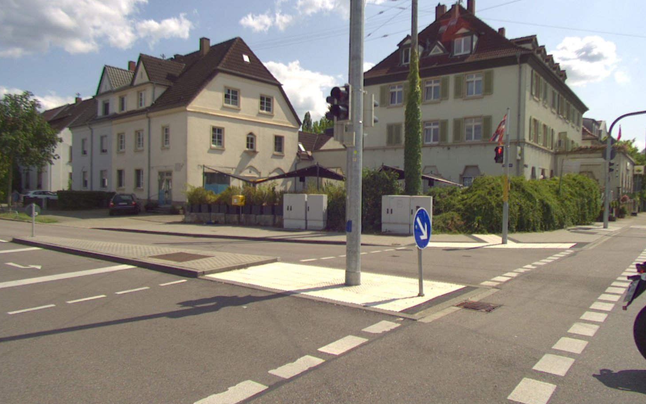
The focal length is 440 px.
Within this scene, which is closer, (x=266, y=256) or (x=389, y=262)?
(x=389, y=262)

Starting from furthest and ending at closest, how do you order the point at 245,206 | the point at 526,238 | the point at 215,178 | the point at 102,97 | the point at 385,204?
the point at 102,97 > the point at 215,178 > the point at 245,206 > the point at 385,204 > the point at 526,238

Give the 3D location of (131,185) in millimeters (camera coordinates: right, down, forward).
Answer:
(-15269, -1277, 35980)

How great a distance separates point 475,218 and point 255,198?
33.1 feet

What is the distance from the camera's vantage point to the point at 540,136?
30.8 metres

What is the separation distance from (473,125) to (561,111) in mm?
12142

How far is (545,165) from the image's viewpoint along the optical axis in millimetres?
32375

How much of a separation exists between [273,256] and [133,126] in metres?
29.3

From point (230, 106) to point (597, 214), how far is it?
2476 cm

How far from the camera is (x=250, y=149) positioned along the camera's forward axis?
3457 centimetres

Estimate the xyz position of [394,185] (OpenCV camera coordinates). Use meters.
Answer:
(2.92, -0.63, 17.96)

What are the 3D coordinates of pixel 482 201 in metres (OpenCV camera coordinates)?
(6.38, -0.02, 17.50)

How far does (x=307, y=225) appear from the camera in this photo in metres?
19.2

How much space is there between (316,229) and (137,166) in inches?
863

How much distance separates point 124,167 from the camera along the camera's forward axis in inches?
1447

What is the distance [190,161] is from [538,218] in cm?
2222

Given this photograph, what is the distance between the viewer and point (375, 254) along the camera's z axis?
11.4 metres

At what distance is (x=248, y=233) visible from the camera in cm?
1780

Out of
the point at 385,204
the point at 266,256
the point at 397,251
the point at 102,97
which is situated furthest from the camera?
the point at 102,97

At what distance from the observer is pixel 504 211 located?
17.3m

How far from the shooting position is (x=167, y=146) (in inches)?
1279

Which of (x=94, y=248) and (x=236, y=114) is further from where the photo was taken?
(x=236, y=114)
